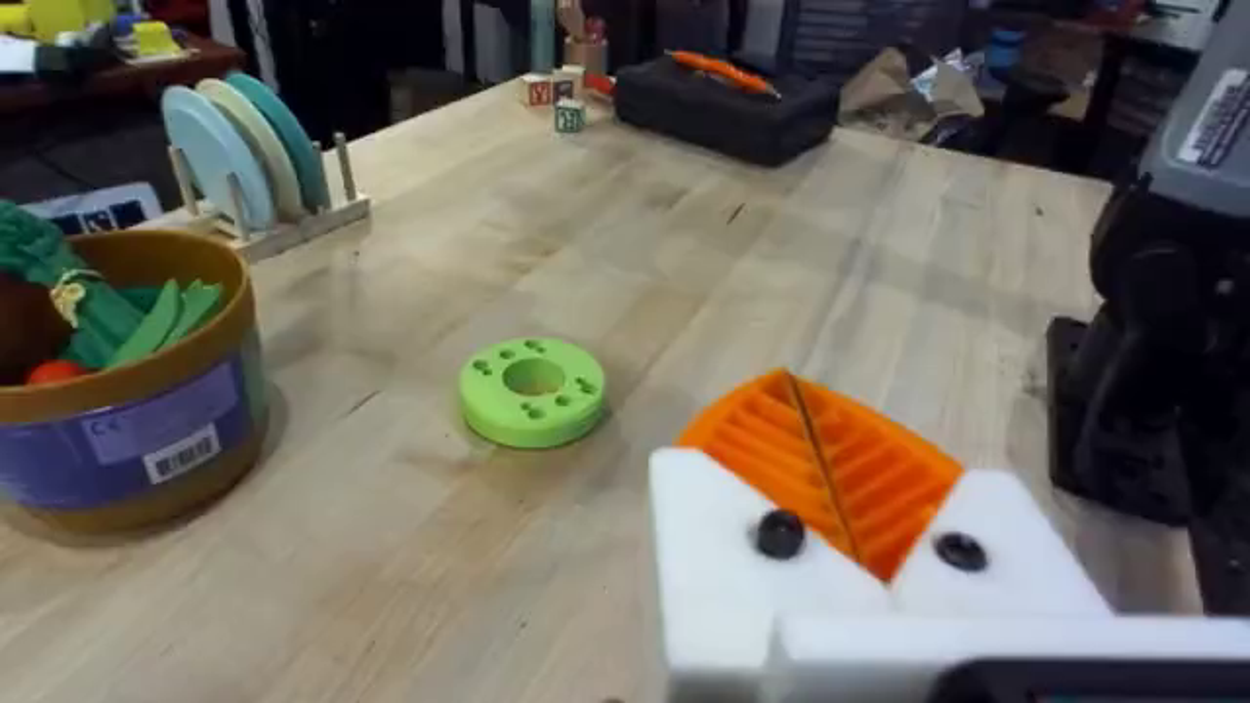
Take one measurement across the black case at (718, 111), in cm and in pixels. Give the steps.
Real span ≈ 26.4 cm
Edges: (613, 96), (830, 128)
Span in pixels = √((830 - 613)² + (128 - 96)²) = 219 px
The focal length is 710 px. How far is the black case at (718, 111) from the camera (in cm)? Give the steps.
Distance from the camera = focal length · real span / span in pixels = 710 · 26.4 / 219 = 85.6 cm
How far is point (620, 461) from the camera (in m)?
0.401
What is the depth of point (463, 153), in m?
0.769
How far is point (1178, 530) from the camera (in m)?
0.388
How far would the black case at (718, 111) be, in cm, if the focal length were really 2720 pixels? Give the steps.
Distance from the camera = focal length · real span / span in pixels = 2720 · 26.4 / 219 = 327.9 cm
